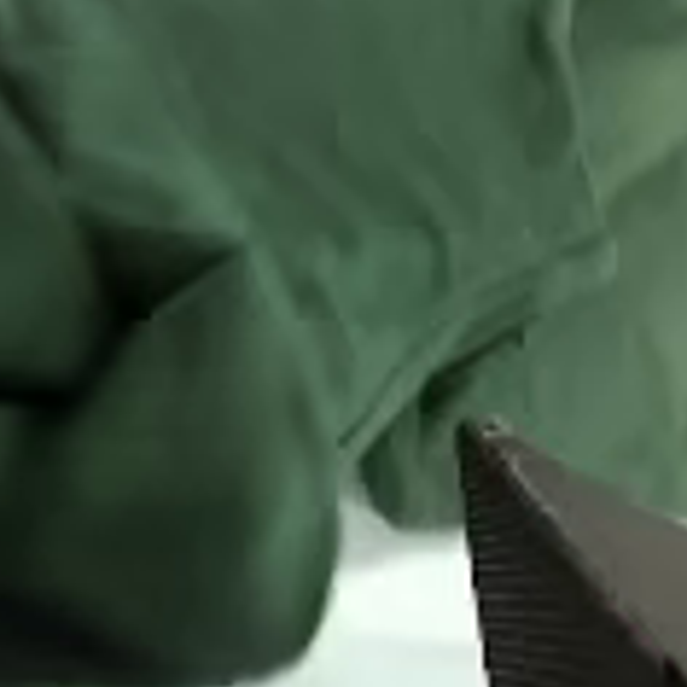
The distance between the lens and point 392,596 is 16.7 inches.
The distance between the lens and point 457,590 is 17.8 inches.
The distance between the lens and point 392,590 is 16.6 inches.
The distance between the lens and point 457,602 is 17.8 inches.
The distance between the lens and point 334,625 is 15.8 inches.
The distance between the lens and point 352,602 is 16.0 inches.
